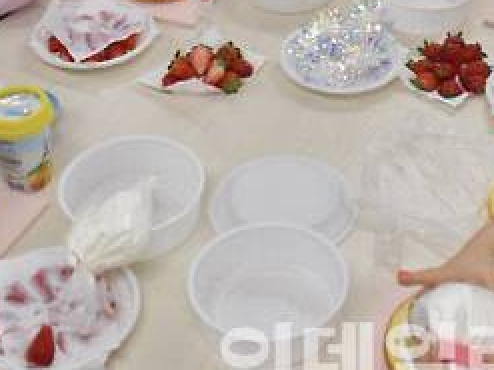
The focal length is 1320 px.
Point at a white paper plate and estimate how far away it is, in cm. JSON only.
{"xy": [59, 369], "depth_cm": 119.0}
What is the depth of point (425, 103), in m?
1.559
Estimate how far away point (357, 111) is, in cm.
153.9
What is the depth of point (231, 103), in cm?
153.9
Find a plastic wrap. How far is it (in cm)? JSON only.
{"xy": [453, 209], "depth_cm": 140.2}
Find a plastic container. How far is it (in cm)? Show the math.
Pixel: (269, 283)
Edge pixels: (187, 285), (349, 279)
Apparent size = sqrt((349 - 187)^2 + (285 - 279)^2) = 162 px
True size ≈ 15.9 cm
Distance from the camera = focal length * true size / apparent size = 1320 * 15.9 / 162 = 129.6 cm
